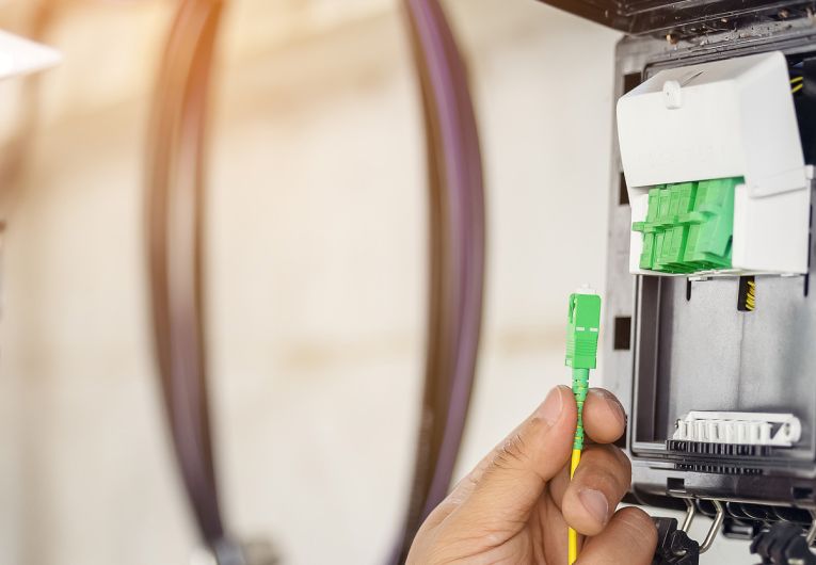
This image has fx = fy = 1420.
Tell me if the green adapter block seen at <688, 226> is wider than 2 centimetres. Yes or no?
yes
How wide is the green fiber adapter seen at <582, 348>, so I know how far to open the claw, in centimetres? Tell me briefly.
1.0 centimetres
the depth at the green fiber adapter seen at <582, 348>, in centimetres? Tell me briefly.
Around 51.3 centimetres.
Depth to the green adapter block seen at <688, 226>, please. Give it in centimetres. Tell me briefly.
50.5 centimetres, roughly.
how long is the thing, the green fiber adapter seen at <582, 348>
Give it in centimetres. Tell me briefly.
5.8 centimetres, roughly.
